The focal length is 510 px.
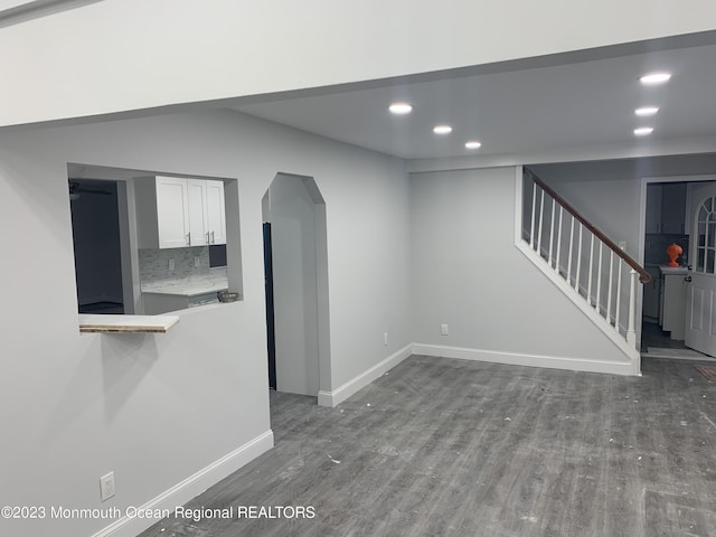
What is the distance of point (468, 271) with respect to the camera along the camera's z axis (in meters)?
5.84

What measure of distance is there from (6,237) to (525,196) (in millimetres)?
5540

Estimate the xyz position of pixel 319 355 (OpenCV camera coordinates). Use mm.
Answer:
(-344, 772, 4500)

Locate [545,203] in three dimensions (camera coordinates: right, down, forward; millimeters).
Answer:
(2316, -809, 6242)

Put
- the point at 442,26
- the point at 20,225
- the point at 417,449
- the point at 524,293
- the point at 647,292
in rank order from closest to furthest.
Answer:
1. the point at 442,26
2. the point at 20,225
3. the point at 417,449
4. the point at 524,293
5. the point at 647,292

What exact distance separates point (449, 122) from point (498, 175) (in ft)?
7.14

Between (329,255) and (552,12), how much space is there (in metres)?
3.31

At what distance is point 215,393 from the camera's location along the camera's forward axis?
317cm

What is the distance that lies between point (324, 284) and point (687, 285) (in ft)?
15.4

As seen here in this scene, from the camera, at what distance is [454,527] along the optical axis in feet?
8.75

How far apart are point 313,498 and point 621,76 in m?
2.81

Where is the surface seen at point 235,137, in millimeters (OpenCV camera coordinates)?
(-789, -847, 3254)

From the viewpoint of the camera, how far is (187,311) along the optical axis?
301cm

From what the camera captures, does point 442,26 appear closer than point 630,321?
Yes

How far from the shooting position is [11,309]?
6.84ft

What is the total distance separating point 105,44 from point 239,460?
2.62 m

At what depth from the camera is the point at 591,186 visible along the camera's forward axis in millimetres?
5973

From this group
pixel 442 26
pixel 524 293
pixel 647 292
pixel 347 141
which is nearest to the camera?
pixel 442 26

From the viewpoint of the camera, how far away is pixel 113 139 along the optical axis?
2455 mm

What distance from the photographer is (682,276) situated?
6.58 m

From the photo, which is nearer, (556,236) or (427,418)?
(427,418)

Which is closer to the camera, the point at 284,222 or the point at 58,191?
the point at 58,191

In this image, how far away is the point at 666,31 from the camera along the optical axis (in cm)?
107
